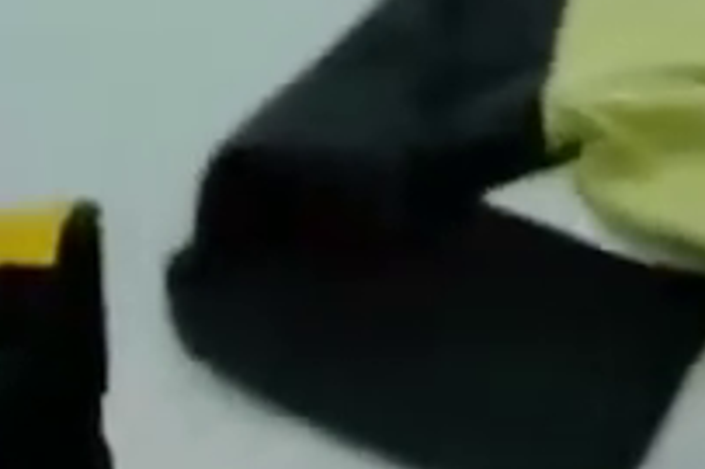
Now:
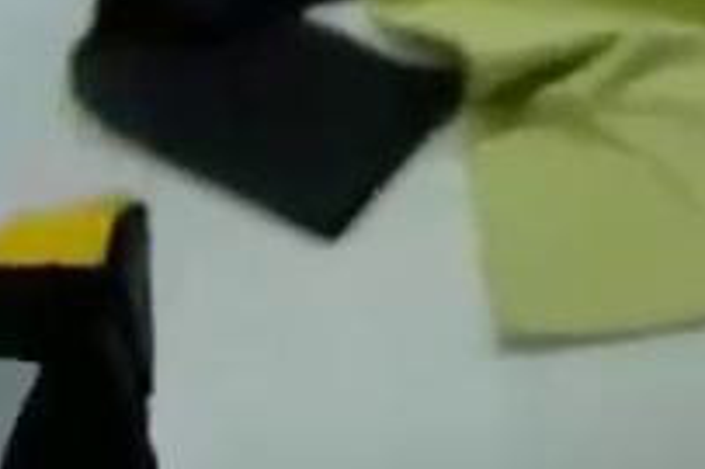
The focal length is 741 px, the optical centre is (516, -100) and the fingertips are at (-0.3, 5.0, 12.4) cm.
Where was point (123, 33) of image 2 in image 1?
[251, 250]
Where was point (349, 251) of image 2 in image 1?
out of view
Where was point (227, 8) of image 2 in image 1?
[402, 208]
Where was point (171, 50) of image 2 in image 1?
[326, 274]
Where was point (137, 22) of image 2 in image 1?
[270, 236]
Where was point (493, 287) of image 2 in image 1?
out of view
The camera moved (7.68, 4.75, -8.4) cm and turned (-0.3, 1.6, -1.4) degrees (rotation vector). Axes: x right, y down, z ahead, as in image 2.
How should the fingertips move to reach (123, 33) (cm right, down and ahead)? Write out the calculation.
Same point in image 1: (251, 250)
Lens distortion: too large to triangulate
Estimated depth: about 28.0 cm
Right of the camera: about -16.8 cm
Down from the camera: about 5.6 cm
Offset = (right, down, depth) - fingertips = (-16.8, 5.6, 28.0) - (-0.3, 5.0, 12.4) = (-16.5, 0.6, 15.6) cm
Would closing now pinch that exact spot? no
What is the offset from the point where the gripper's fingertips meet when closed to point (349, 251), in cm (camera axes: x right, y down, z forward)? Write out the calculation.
Same point in image 1: out of view, so can't triangulate
Estimated depth: about 22.3 cm
Right of the camera: about -5.6 cm
Down from the camera: about 11.7 cm
Offset = (right, down, depth) - fingertips = (-5.6, 11.7, 22.3) - (-0.3, 5.0, 12.4) = (-5.3, 6.7, 9.9) cm
Would closing now pinch that exact spot? no
